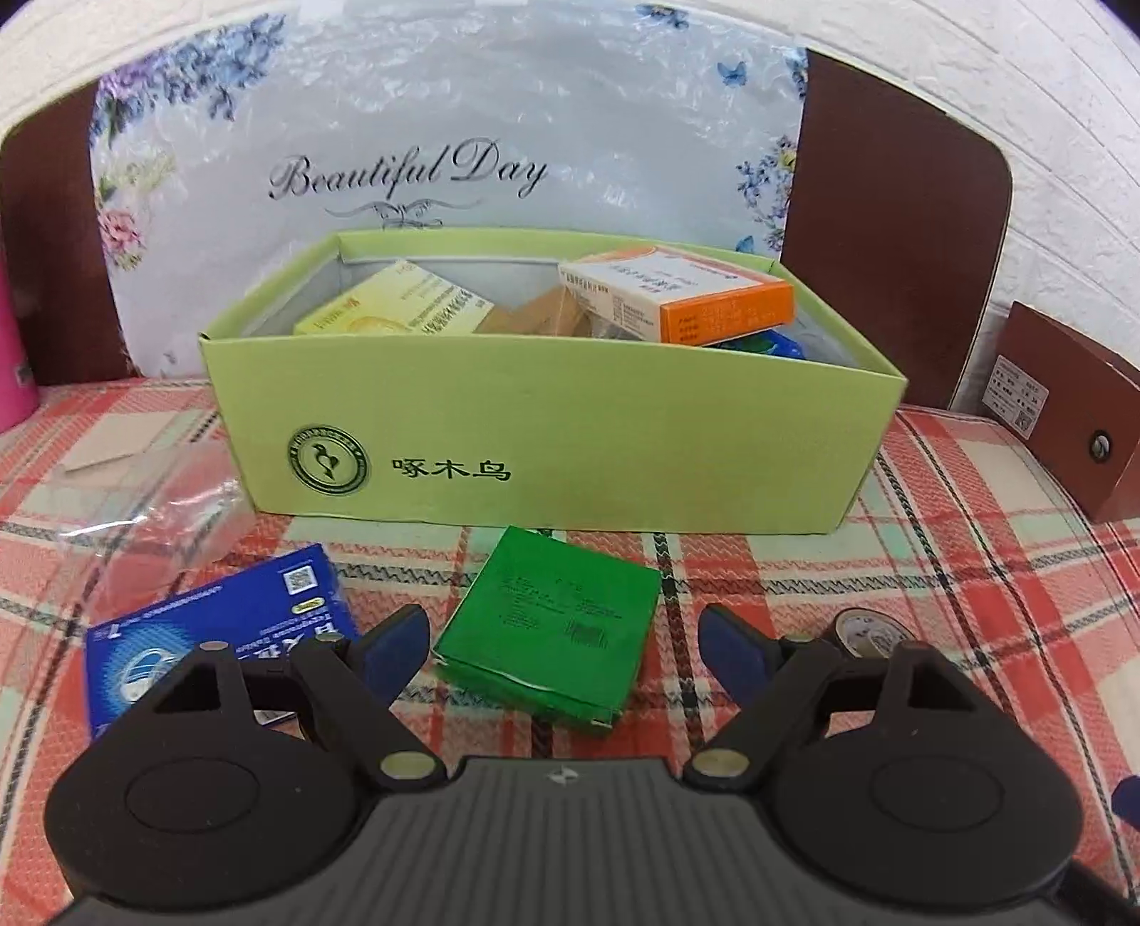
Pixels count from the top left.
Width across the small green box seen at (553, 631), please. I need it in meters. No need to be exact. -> 0.06 meters.
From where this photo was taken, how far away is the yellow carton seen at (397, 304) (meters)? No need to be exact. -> 0.24 meters.
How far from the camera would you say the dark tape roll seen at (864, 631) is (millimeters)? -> 171 millimeters.
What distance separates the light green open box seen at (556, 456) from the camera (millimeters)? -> 197 millimeters.
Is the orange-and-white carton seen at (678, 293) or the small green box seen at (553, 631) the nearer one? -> The small green box.
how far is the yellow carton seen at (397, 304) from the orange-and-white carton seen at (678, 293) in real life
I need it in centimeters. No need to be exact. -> 14 centimeters.
